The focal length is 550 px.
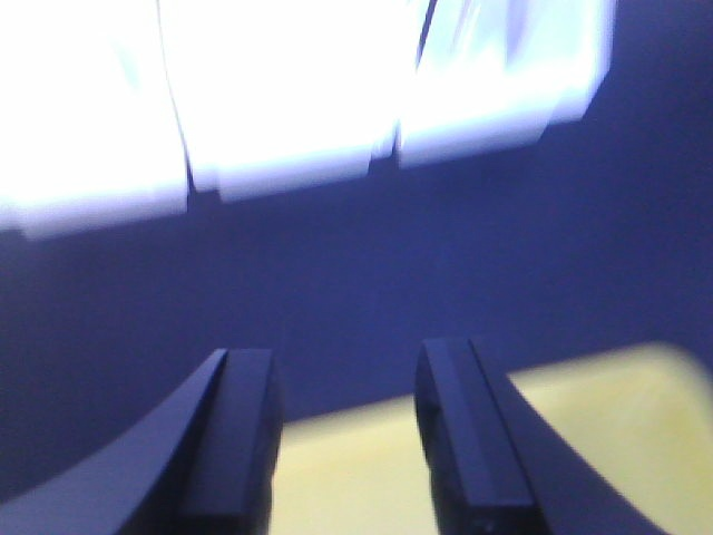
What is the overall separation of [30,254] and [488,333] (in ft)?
1.150

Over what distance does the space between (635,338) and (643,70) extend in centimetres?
28.4

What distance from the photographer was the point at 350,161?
46.1 cm

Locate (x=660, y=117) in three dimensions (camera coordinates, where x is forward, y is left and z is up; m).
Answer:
(0.510, -0.289, 0.117)

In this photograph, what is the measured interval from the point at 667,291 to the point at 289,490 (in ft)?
1.037

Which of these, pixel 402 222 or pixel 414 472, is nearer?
pixel 414 472

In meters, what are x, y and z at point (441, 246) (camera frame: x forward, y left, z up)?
(0.438, -0.077, -0.002)

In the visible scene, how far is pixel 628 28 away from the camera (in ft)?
1.873

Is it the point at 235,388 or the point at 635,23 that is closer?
the point at 235,388

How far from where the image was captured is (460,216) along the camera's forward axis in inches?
17.72

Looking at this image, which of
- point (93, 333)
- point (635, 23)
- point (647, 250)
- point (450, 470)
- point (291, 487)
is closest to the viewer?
point (450, 470)

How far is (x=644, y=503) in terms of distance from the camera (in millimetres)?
348

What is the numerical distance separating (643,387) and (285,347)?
0.804ft

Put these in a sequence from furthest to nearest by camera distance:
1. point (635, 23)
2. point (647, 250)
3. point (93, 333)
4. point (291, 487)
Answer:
point (635, 23)
point (647, 250)
point (93, 333)
point (291, 487)

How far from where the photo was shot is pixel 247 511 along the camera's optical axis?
0.247 ft

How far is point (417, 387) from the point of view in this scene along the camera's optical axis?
11.2cm

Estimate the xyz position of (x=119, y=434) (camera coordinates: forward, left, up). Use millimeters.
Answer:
(365, 148, -125)

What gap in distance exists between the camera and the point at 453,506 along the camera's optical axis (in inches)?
3.11

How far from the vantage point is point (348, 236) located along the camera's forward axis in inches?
17.24

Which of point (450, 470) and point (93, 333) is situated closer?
point (450, 470)

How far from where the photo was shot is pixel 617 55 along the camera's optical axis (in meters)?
0.551

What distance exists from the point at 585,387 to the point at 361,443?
0.156 meters

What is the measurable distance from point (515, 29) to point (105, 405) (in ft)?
1.367
